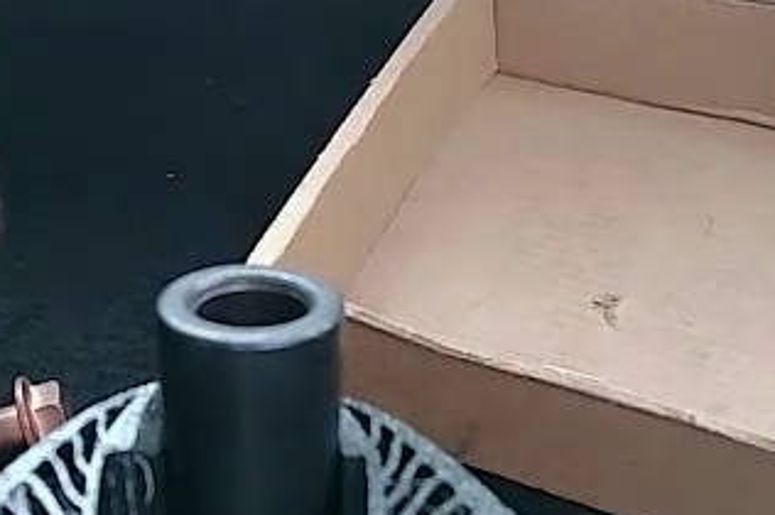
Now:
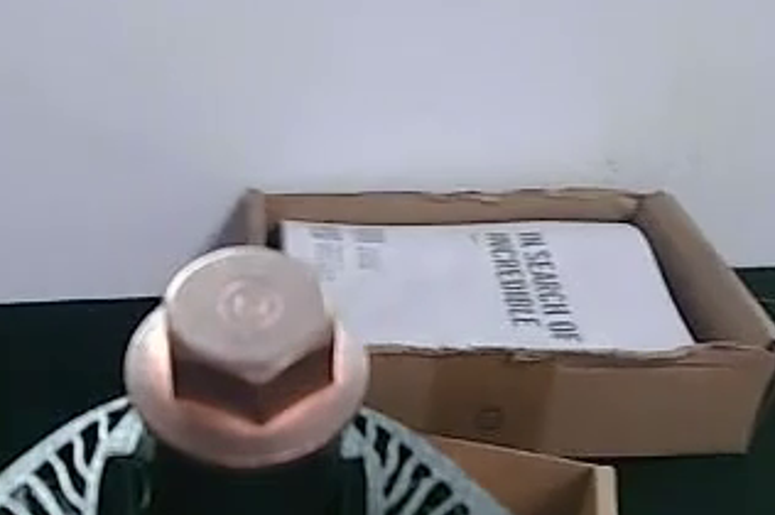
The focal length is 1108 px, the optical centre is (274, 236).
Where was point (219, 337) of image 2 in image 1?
moved
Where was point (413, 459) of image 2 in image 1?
on the gripper
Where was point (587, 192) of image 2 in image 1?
out of view
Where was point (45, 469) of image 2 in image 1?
on the gripper
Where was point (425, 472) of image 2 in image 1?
on the gripper
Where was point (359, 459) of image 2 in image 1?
on the gripper
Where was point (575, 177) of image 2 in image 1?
out of view
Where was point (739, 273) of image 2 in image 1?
out of view
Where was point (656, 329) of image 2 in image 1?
out of view
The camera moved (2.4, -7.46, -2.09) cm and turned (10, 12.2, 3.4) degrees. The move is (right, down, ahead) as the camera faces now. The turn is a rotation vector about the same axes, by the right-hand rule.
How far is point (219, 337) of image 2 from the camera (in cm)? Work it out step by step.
Same point in image 1: it moved, so can't triangulate
Depth ≈ 10.6 cm
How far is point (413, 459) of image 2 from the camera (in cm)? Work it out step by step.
Same point in image 1: it moves with the camera, so can't triangulate
Depth ≈ 11.5 cm
